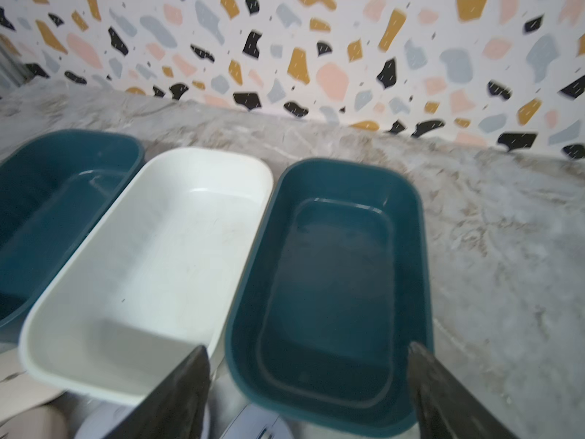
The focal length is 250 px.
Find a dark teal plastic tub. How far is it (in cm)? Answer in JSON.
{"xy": [331, 310], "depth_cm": 26.3}
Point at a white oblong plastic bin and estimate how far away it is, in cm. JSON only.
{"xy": [136, 300], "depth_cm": 26.8}
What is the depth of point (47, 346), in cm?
20.0
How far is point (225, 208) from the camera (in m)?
0.336
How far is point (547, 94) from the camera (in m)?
0.353
